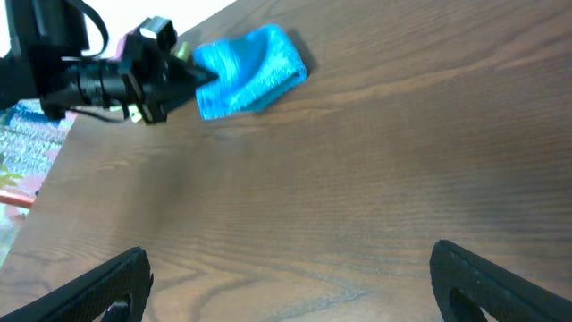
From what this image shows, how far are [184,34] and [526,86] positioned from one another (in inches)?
26.50

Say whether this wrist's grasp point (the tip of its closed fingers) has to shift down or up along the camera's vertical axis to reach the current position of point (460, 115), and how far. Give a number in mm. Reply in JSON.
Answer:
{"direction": "up", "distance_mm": 71}

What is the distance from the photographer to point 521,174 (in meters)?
0.199

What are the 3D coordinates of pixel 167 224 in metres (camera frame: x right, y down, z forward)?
(-0.164, 0.091, 0.409)

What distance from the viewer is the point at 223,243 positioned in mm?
332

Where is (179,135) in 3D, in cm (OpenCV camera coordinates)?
(-17.8, -4.2, 49.6)

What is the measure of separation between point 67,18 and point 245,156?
0.249m

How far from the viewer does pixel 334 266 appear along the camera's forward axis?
0.247 metres

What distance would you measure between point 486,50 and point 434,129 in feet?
0.273

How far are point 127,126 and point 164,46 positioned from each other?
336mm

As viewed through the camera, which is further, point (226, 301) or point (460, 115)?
point (226, 301)

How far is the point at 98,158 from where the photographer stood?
0.672 metres

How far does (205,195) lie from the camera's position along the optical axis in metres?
0.388

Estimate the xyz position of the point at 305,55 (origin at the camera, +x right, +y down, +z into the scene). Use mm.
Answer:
(29, -140, 389)

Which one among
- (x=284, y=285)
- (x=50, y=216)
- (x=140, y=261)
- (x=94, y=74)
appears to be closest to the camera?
(x=140, y=261)

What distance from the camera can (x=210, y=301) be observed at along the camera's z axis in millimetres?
308

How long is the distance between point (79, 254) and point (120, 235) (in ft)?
0.414

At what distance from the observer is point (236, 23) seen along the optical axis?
21.70 inches

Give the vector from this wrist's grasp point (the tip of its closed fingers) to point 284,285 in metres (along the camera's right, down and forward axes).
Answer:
(0.001, 0.081, 0.172)

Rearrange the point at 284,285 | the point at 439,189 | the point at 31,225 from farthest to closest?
the point at 31,225 → the point at 284,285 → the point at 439,189

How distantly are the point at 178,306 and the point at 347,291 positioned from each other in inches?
8.18

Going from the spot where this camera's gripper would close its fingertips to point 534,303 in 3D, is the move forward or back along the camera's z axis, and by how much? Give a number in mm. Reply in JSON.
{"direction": "back", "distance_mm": 38}

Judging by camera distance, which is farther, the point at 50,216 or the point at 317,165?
the point at 50,216

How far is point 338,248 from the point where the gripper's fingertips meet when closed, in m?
0.170

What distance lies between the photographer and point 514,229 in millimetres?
189

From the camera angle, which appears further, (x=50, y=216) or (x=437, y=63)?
(x=50, y=216)

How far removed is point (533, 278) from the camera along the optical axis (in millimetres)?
174
